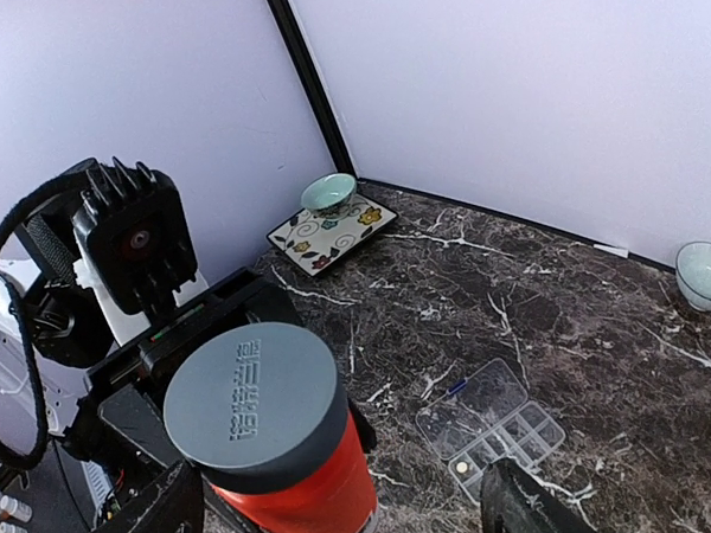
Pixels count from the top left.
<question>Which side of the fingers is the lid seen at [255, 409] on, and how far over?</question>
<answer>2.2 centimetres left.</answer>
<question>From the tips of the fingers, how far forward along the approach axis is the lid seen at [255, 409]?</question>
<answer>The lid seen at [255, 409] is 1.3 centimetres ahead.</answer>
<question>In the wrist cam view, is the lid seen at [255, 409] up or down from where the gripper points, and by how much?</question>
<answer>1.4 centimetres up relative to the gripper axis.</answer>
